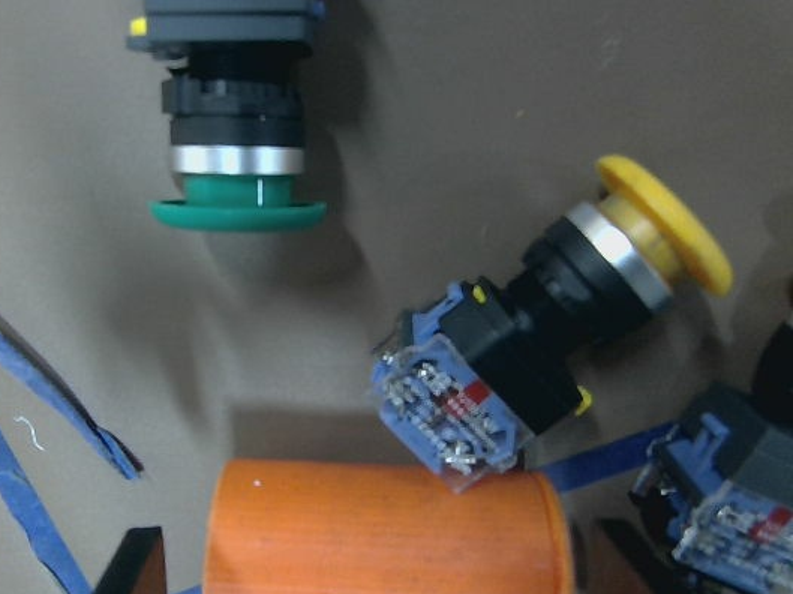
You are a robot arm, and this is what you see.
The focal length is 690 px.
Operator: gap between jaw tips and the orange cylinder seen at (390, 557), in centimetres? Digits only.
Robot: 0.9
